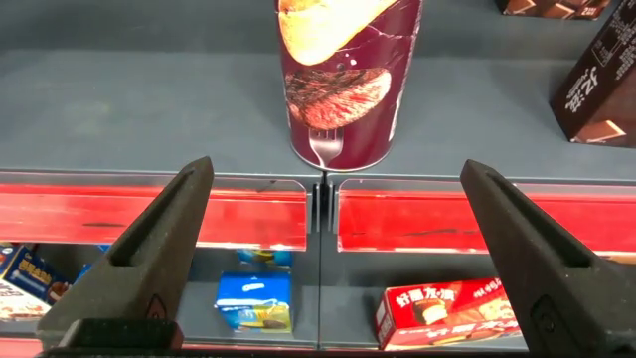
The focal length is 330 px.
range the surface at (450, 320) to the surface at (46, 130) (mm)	466
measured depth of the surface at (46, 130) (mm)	218
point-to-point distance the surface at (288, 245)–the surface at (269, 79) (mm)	132
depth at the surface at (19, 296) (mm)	451
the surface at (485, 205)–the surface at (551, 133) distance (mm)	151
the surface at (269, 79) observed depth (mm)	255
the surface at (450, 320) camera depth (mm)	421
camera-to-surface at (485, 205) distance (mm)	106
